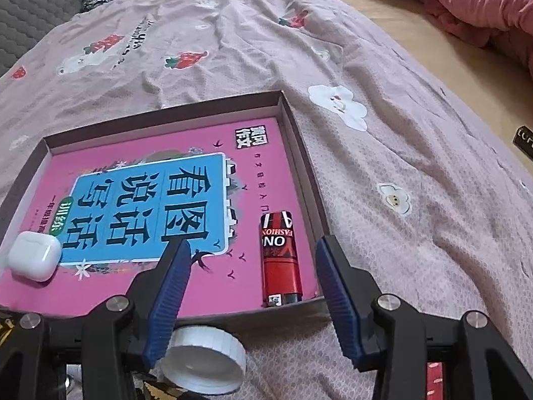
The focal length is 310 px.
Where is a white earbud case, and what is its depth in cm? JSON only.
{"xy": [35, 255], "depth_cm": 20.3}
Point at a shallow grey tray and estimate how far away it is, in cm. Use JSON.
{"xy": [157, 118], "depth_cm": 32.8}
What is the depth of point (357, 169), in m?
0.260
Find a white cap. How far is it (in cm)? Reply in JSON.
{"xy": [203, 357], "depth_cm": 14.5}
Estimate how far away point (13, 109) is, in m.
0.448
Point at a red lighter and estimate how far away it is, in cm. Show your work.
Pixel: (281, 259)
Edge pixels: (262, 260), (297, 256)
Apparent span = sqrt((297 - 262)^2 + (260 - 256)^2) = 35 px
Physical span ≈ 2.3 cm
Distance = focal length * physical span / apparent span = 310 * 2.3 / 35 = 20.4 cm
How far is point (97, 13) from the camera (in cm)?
82.7
